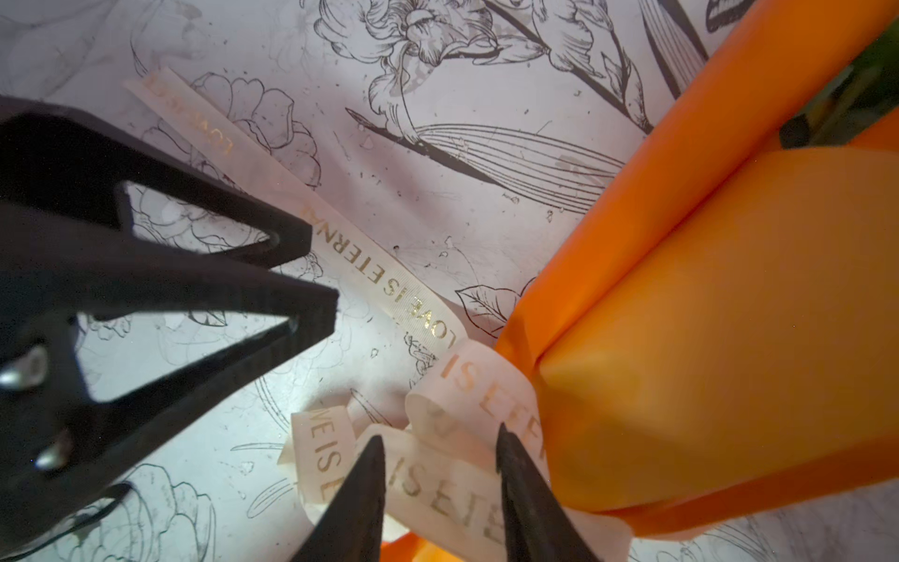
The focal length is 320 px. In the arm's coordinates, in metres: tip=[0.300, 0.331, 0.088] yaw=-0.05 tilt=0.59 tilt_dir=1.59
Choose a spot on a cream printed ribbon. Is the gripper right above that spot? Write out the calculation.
Cream printed ribbon: at (472, 393)
Where the gripper would land: (438, 442)
Gap right in the picture ~ 0.011 m
Gap up in the picture ~ 0.016 m
Picture right, in the arm's axes = (cos(yaw), sin(yaw)) = (cos(-0.05), sin(-0.05)) = (0.999, -0.050)
Picture up, in the arm's axes = (-sin(yaw), cos(yaw)) = (0.050, 0.999)
Move = gap right * picture right + gap up * picture up = 0.011 * (0.999, -0.050) + 0.016 * (0.050, 0.999) = (0.012, 0.015) m
Goal = tip + move = (0.300, 0.331) + (0.012, 0.015) = (0.312, 0.346) m
Length of the move = sqrt(0.012**2 + 0.015**2) = 0.019 m
Lined up (within 0.02 m)? 0.019 < 0.02, so yes
